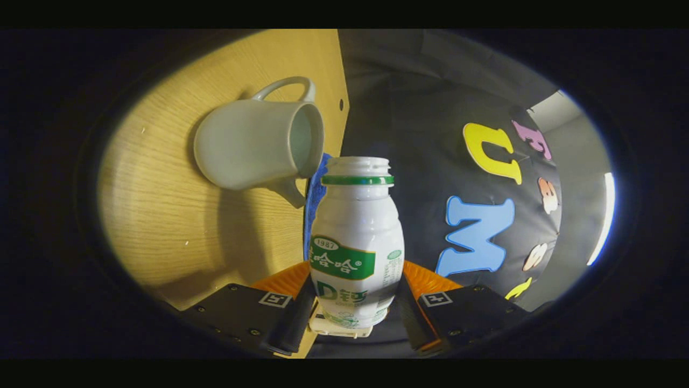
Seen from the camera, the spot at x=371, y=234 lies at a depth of 8.2cm.
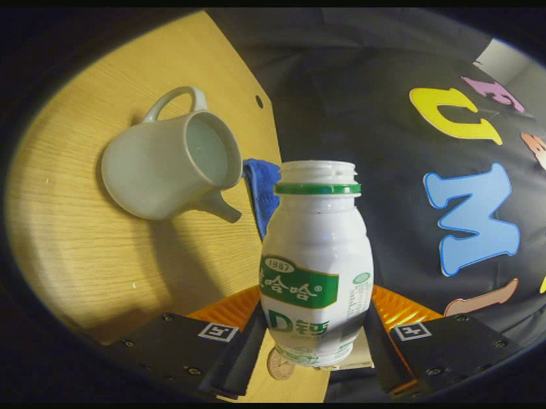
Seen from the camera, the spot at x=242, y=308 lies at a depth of 10.0cm.
